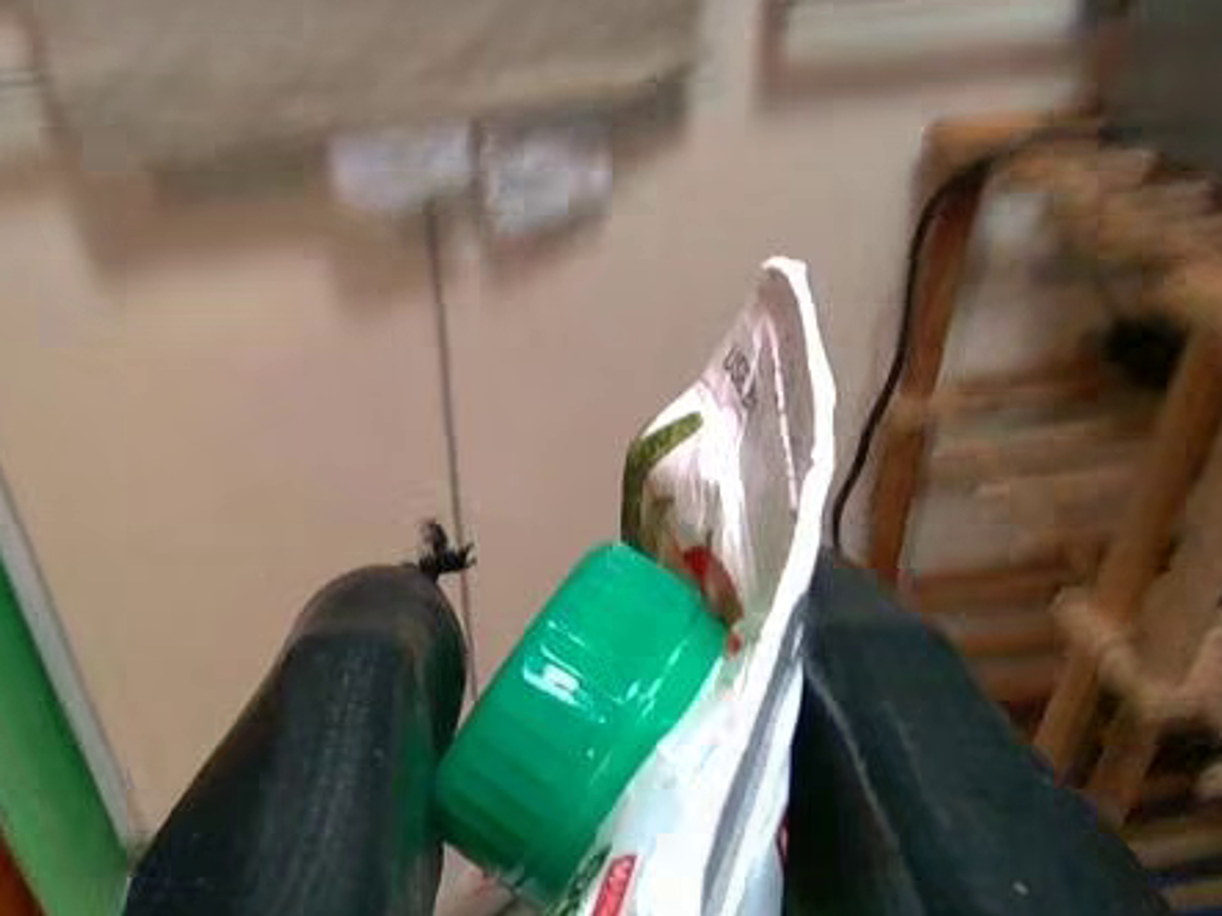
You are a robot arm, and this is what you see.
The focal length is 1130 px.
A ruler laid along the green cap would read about 0.025 m.
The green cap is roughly 0.012 m across.
